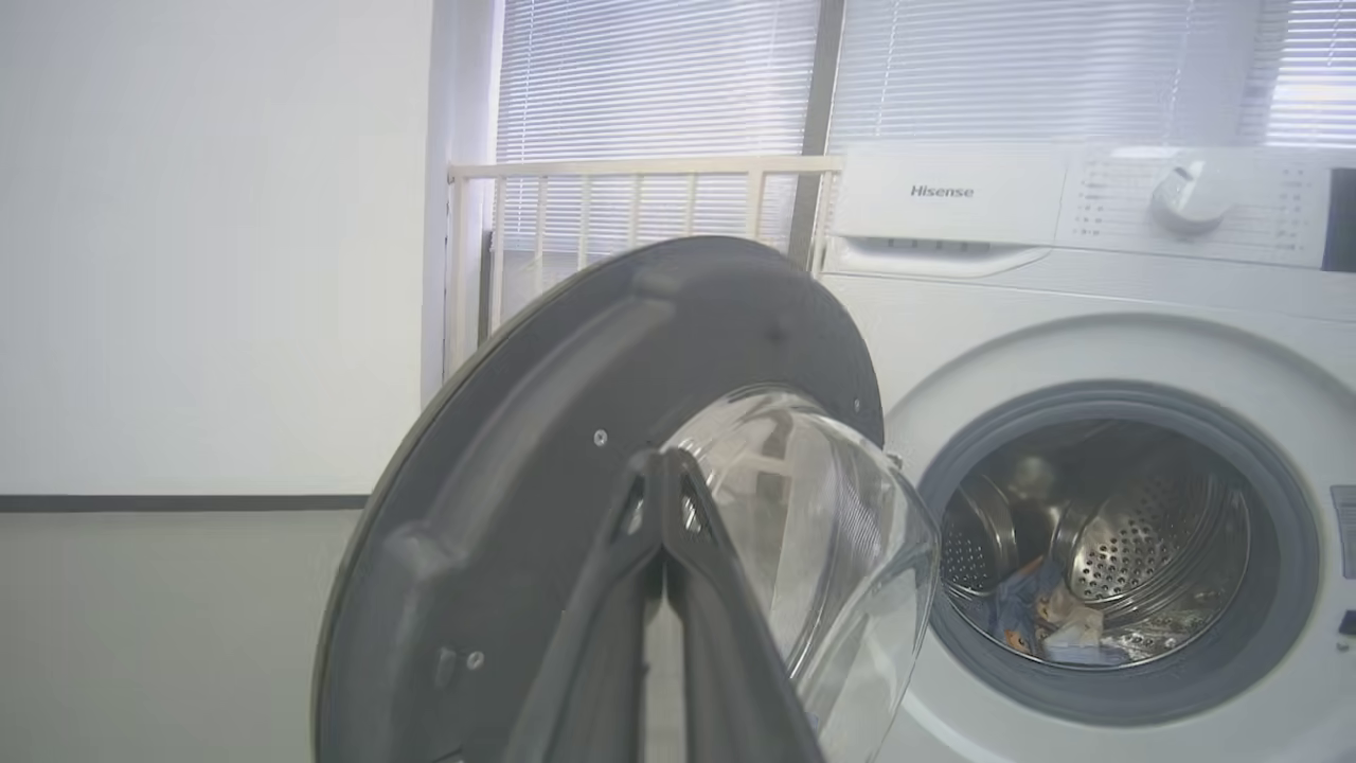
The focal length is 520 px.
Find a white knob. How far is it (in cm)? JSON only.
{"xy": [1193, 194], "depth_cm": 39.4}
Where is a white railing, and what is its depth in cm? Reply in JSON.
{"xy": [478, 181], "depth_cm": 194.9}
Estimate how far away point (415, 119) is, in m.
1.35
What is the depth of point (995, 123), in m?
1.43
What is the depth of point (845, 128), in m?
1.60
